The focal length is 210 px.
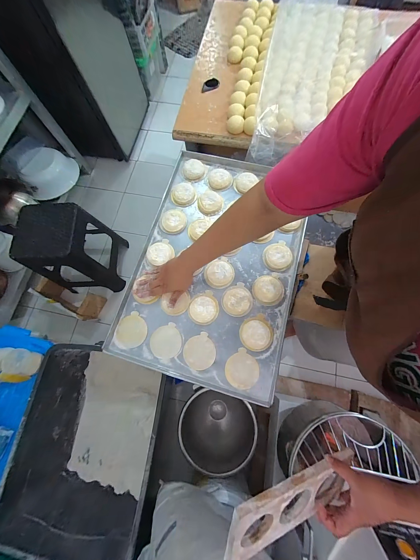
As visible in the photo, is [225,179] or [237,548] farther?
[225,179]

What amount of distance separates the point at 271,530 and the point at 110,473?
107.6 cm

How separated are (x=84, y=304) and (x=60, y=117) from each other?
114.1 centimetres

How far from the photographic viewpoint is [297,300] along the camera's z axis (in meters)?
0.538

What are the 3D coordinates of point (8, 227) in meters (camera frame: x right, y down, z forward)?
(-1.152, -0.301, 1.221)

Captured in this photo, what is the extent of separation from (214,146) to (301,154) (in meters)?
0.526

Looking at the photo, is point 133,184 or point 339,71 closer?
point 339,71

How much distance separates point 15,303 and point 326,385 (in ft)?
6.003

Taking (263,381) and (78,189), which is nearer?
(263,381)

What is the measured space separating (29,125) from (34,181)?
1.030 feet

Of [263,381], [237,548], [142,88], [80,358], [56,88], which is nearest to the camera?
[237,548]

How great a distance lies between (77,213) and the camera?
3.290ft

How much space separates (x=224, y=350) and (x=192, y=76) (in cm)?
95.2

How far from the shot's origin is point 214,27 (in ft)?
2.776

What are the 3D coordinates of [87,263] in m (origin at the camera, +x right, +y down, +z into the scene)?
(-0.622, -0.082, 1.083)

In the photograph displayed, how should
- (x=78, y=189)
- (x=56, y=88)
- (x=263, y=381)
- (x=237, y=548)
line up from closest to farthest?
(x=237, y=548), (x=263, y=381), (x=56, y=88), (x=78, y=189)

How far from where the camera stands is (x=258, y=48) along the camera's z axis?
78.1cm

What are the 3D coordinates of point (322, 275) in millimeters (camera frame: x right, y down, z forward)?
(284, -11, 541)

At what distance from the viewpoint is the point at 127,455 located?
1.090 m

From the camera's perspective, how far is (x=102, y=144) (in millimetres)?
1519

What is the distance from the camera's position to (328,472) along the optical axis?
1.173 feet

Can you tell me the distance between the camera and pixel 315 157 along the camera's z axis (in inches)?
10.12

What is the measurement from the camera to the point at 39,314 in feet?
4.322
